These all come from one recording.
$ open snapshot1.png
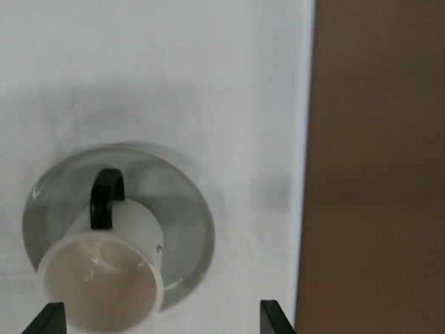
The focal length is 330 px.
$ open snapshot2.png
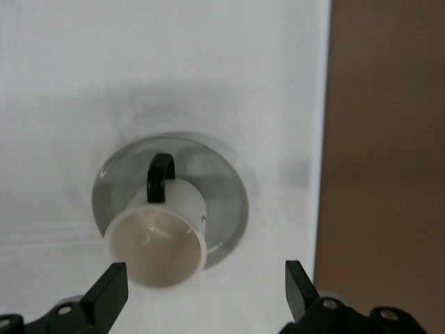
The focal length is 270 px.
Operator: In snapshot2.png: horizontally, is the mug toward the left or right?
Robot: left
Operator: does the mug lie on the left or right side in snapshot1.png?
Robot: left
